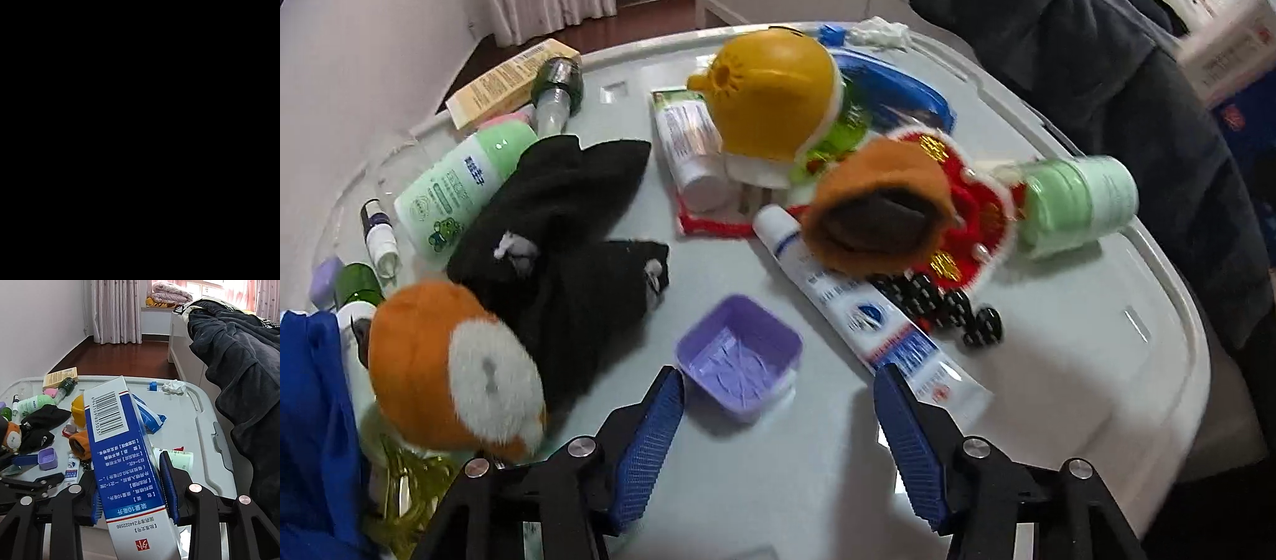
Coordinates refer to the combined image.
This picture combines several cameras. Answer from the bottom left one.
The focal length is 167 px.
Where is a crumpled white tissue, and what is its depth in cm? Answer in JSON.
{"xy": [174, 387], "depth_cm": 39.6}
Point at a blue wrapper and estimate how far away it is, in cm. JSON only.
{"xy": [151, 419], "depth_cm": 31.1}
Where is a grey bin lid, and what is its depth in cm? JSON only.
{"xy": [205, 424], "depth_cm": 31.9}
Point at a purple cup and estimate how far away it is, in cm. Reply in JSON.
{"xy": [48, 459], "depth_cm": 25.2}
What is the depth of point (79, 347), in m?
1.63
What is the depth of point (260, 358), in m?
0.26
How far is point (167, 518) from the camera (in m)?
0.07
